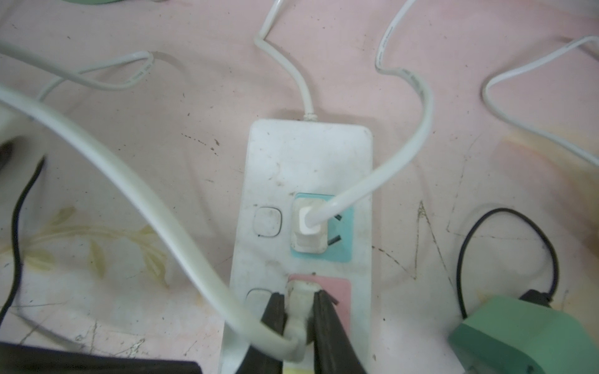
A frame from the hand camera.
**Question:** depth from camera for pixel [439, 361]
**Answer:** 13 cm

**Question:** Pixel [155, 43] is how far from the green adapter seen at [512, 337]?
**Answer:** 30 cm

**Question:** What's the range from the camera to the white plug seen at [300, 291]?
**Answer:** 9 cm

